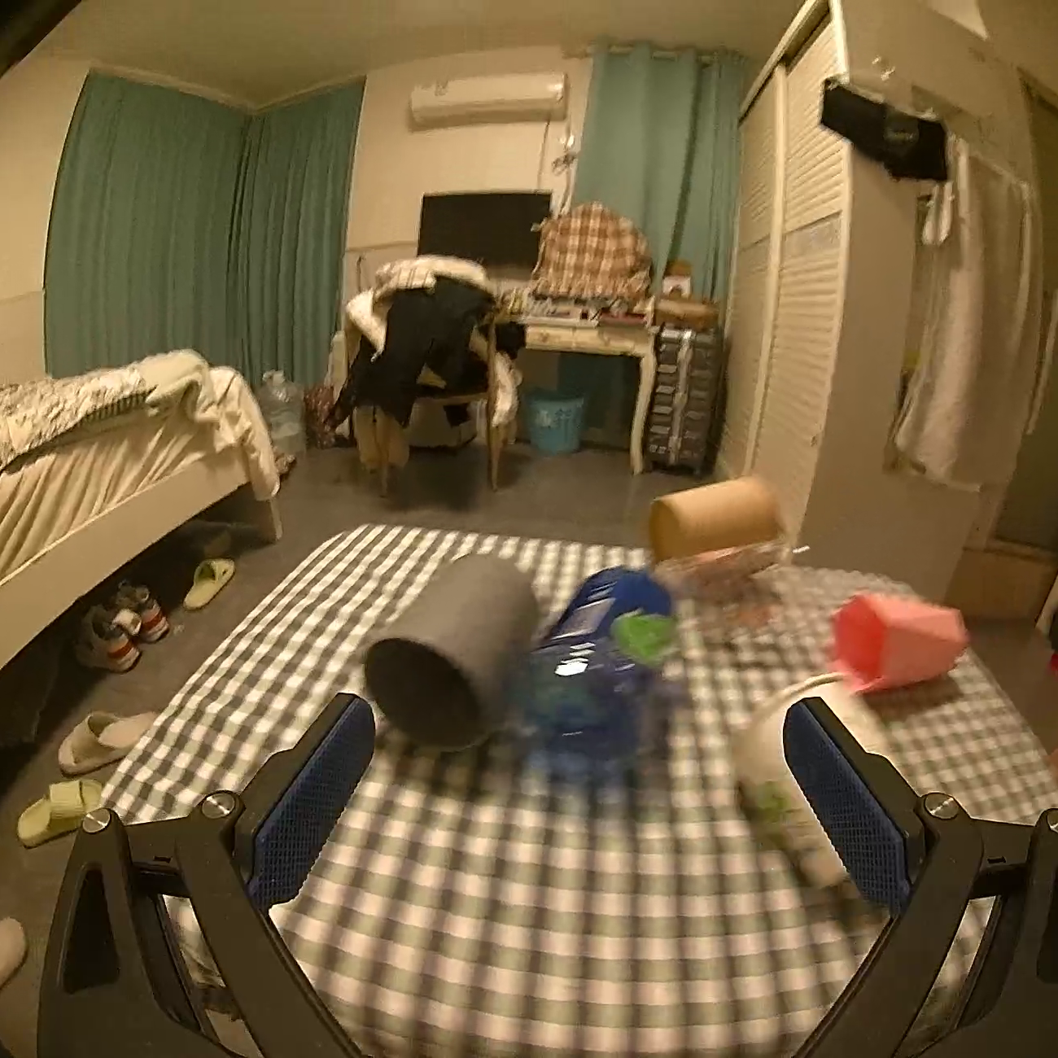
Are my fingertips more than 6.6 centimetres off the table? yes
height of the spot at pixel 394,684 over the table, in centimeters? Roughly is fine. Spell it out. two centimetres
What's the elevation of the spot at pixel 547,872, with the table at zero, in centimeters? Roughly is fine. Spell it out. zero centimetres
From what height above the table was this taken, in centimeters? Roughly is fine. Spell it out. twenty centimetres
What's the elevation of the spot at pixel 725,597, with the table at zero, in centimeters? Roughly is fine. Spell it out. four centimetres
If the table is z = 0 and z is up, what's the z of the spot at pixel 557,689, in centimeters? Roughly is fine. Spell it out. six centimetres
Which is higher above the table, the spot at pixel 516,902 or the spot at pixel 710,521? the spot at pixel 710,521
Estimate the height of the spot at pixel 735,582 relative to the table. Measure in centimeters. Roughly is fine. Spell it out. five centimetres
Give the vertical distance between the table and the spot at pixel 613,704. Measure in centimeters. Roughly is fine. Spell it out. five centimetres
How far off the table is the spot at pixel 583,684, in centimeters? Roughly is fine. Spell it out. six centimetres
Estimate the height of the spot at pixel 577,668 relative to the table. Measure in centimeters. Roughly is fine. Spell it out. six centimetres
